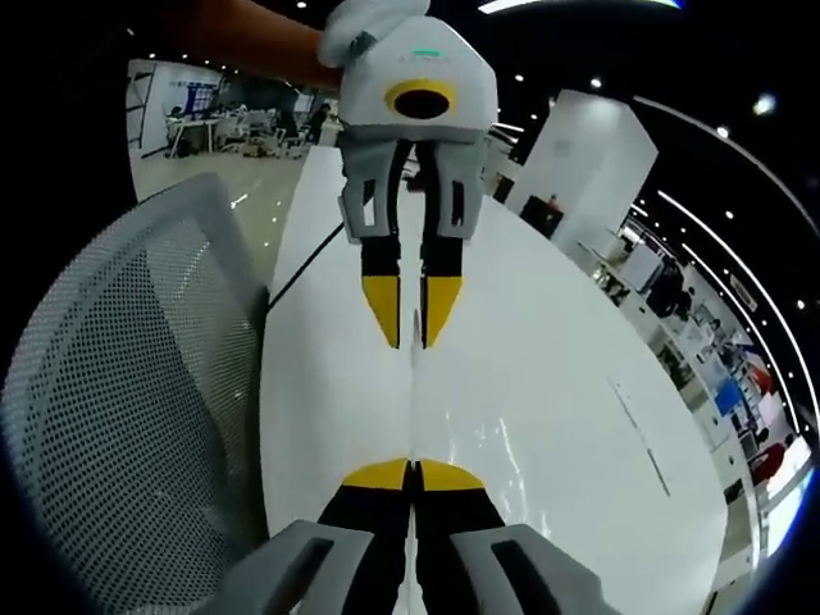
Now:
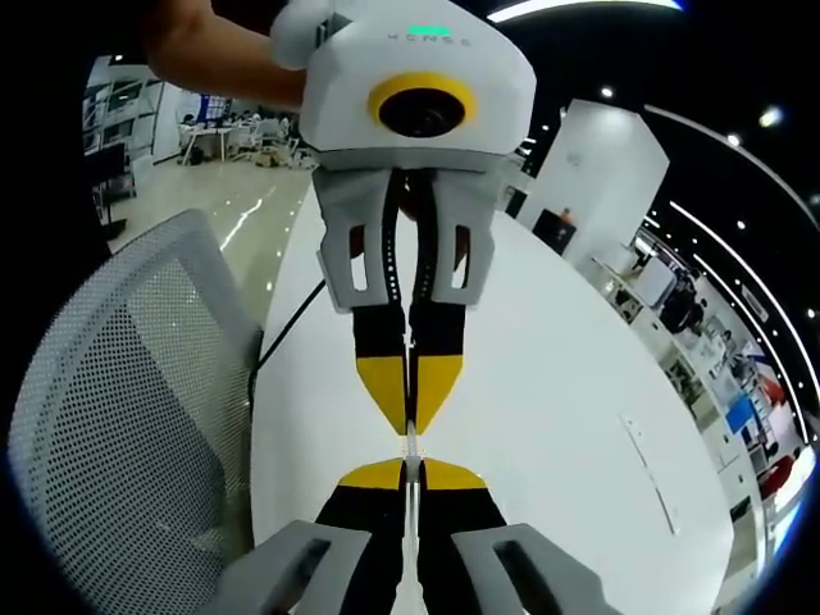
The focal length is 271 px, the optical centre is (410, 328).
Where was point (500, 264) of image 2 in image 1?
[488, 242]
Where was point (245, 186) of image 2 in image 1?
[233, 176]
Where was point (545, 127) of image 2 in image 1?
[533, 116]
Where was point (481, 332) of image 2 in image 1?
[472, 297]
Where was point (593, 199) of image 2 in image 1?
[580, 186]
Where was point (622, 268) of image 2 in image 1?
[608, 253]
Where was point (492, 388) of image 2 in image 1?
[486, 345]
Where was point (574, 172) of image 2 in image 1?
[561, 160]
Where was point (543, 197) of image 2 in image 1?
[531, 184]
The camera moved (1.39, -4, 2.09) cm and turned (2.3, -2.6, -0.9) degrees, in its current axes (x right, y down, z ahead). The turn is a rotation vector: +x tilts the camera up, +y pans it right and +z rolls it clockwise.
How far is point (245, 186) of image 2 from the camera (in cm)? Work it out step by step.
In image 1: (233, 176)
Lens distortion: too large to triangulate
Estimated depth: about 280.3 cm
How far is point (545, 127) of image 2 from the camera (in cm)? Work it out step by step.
In image 1: (533, 116)
Lens distortion: too large to triangulate
Estimated depth: about 284.1 cm
